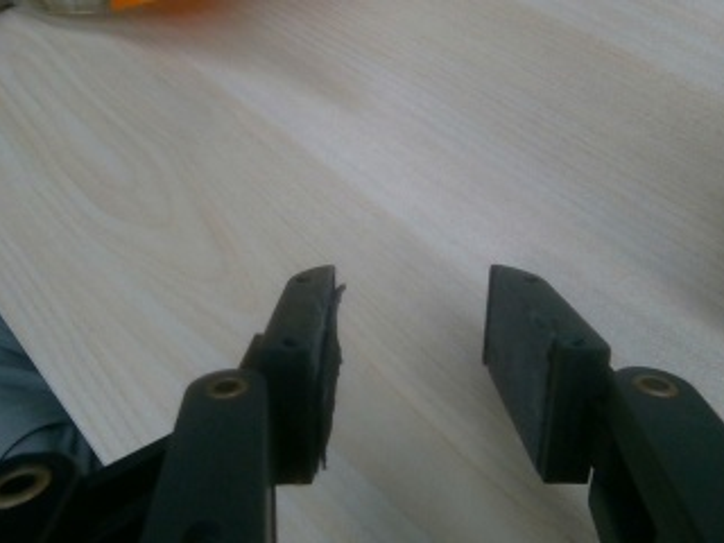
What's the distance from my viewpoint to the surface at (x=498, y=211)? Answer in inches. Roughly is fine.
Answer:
6 in
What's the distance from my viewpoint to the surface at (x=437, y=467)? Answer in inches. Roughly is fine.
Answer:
5 in
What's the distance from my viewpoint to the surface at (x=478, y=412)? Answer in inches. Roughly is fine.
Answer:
5 in
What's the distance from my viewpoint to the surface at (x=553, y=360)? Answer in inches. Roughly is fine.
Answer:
3 in
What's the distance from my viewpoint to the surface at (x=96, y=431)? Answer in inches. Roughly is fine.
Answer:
6 in
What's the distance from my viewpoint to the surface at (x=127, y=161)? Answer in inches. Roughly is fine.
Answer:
7 in
